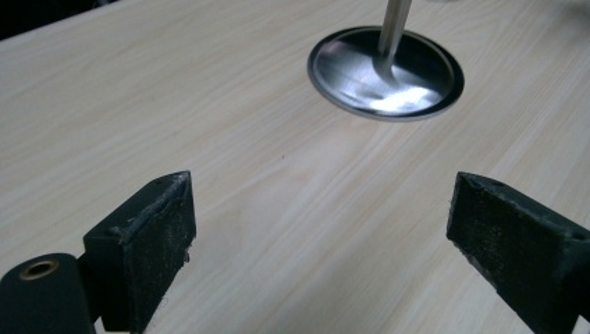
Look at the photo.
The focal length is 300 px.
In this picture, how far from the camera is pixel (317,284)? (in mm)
175 mm
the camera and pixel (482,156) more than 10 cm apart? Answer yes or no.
yes
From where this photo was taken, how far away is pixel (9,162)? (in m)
0.233 m
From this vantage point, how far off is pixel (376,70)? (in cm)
28.2 cm
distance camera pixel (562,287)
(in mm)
61 mm
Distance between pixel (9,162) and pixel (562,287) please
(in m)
0.327 m
